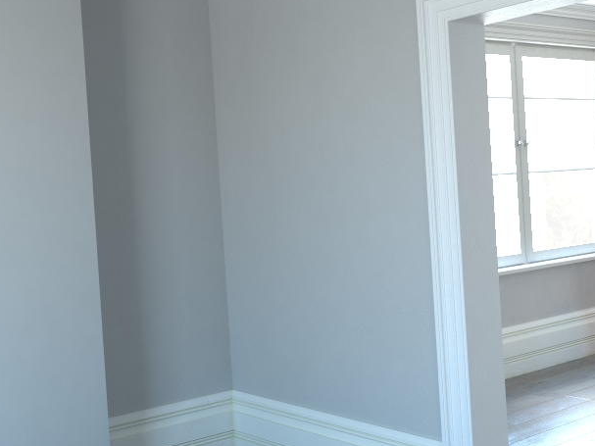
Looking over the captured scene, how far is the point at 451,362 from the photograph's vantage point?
3.59m

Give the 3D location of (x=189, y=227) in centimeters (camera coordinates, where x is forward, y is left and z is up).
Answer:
(465, 58, -3)

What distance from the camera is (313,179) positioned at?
419 cm

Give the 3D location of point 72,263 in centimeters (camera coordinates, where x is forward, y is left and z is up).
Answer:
(391, 103, -18)

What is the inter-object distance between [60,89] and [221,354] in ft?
5.68

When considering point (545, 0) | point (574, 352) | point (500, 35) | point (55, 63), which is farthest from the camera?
point (574, 352)

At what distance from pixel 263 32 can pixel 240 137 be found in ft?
1.86

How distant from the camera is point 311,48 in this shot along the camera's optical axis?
4128 millimetres

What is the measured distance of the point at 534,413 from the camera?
17.6 ft

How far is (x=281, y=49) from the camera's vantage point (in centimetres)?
430

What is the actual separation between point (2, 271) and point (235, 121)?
60.1 inches

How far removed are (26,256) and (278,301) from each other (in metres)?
1.32

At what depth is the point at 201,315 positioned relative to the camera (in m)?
4.70

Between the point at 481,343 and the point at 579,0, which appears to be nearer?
the point at 579,0

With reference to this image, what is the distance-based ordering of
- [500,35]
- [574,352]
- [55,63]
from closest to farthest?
[55,63], [500,35], [574,352]

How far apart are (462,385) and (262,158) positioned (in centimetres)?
159

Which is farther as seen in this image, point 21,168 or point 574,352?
point 574,352

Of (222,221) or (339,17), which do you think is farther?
(222,221)

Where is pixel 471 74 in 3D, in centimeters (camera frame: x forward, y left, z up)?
(357, -70, 60)

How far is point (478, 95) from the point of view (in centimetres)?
360

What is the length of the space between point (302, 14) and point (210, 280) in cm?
152

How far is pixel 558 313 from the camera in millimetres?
6800

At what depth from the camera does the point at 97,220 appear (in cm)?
430
